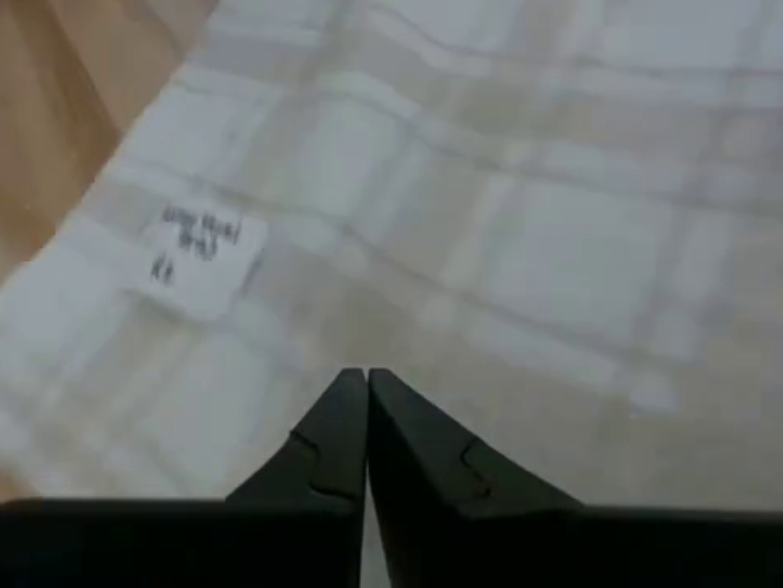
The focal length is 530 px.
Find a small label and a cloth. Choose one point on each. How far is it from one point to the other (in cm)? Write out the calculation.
Small label: pixel (206, 239), depth ≈ 18.0 cm
Cloth: pixel (535, 170), depth ≈ 14.2 cm
Offset across the image ≈ 9.8 cm
Depth offset = 18.0 − 14.2 = 3.8 cm
Total distance = √(offset across the image² + depth offset²) = √(9.8² + 3.8²) = 10.5 cm
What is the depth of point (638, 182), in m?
0.129
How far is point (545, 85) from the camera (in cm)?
15.3
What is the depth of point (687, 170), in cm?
12.6
